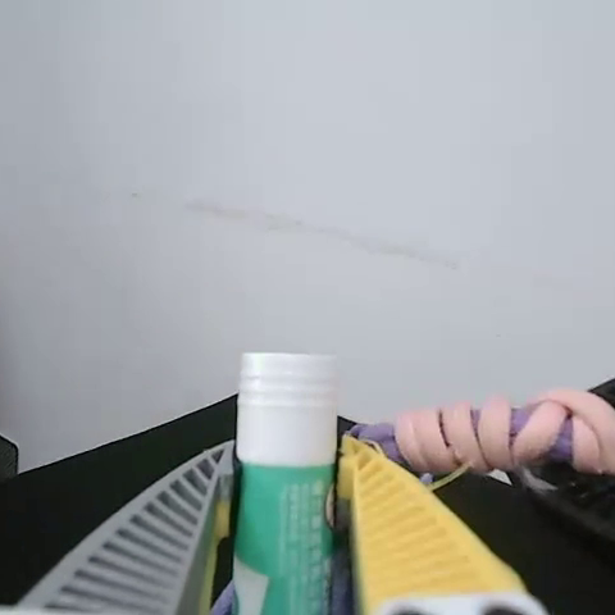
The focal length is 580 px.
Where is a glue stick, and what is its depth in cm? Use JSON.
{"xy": [285, 513], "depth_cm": 10.7}
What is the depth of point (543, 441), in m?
0.116
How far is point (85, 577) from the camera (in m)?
0.076
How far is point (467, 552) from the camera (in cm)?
7.9
